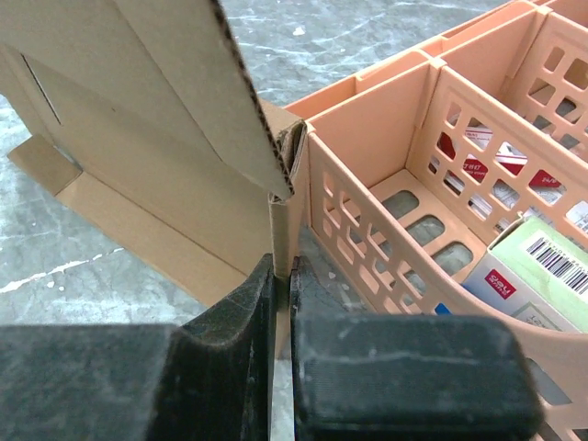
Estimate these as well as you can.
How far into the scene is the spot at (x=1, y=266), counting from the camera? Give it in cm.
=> 23 cm.
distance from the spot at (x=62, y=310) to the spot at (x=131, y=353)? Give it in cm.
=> 22 cm.
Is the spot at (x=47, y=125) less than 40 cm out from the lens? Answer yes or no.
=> Yes.
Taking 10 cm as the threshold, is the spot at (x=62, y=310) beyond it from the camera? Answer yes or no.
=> Yes.
